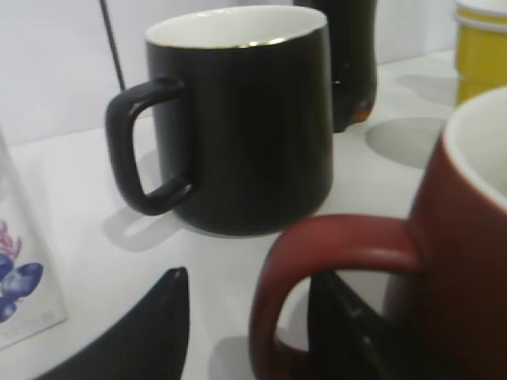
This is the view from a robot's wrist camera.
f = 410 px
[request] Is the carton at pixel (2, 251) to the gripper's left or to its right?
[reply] Left, I think.
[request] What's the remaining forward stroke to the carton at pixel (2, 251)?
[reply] That'd be 1.7 centimeters.
